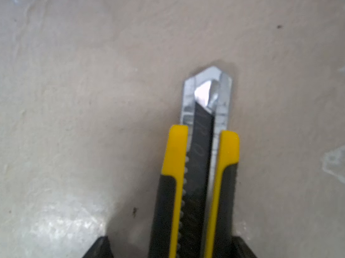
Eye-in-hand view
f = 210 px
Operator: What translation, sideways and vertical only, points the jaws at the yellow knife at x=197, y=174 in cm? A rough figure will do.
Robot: Right 1 centimetre; up 3 centimetres
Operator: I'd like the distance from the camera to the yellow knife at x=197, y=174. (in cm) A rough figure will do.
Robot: Approximately 9 centimetres
